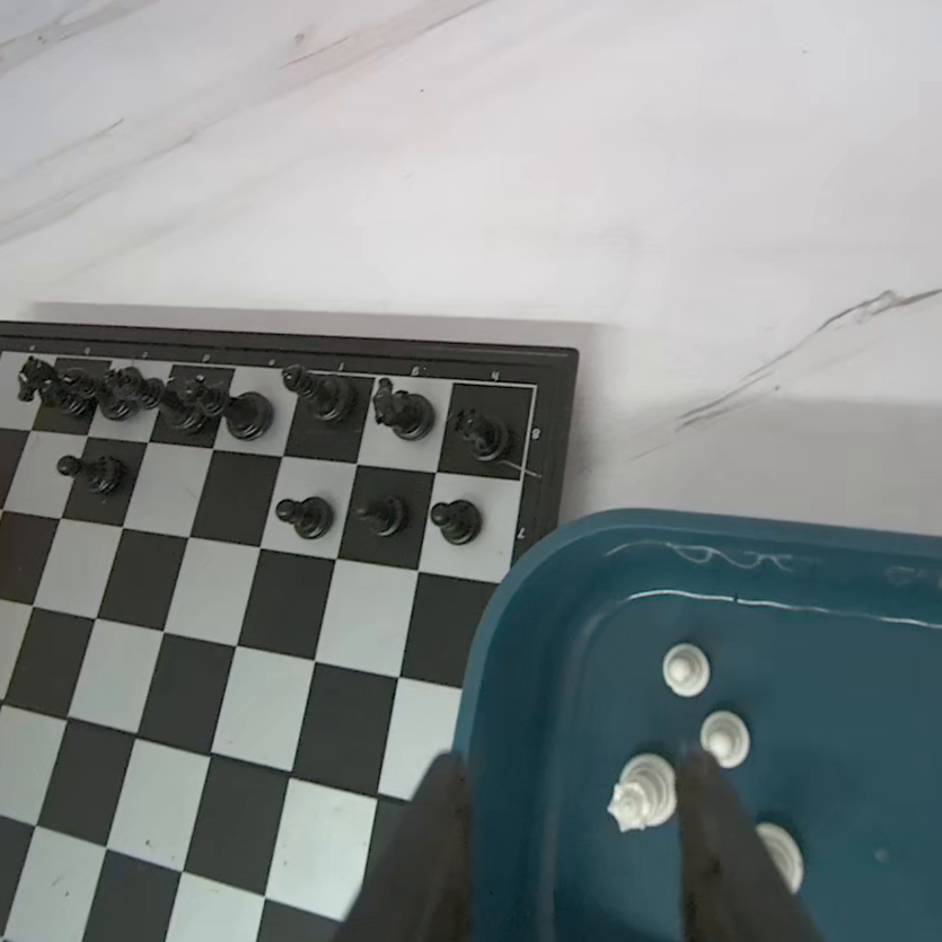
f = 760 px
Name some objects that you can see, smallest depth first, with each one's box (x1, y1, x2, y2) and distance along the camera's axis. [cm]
white chess piece: [607, 754, 677, 831]; 22.6 cm
white chess piece: [661, 643, 711, 697]; 25.4 cm
black chess piece: [430, 500, 482, 545]; 27.3 cm
black chess piece: [452, 407, 512, 463]; 28.4 cm
black chess piece: [353, 494, 410, 537]; 28.4 cm
black chess piece: [275, 495, 334, 539]; 29.3 cm
black chess piece: [372, 378, 434, 441]; 29.4 cm
black chess piece: [281, 364, 356, 424]; 31.0 cm

